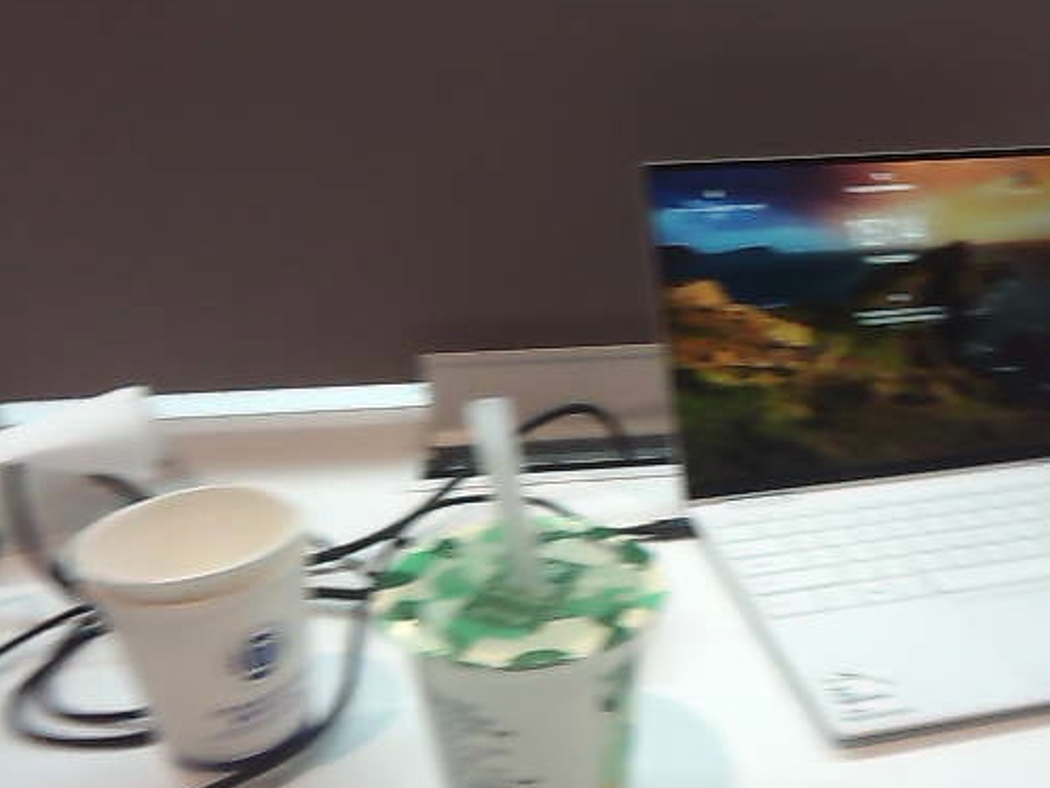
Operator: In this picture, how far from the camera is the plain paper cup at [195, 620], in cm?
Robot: 31.5
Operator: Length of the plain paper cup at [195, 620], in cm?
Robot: 10.3
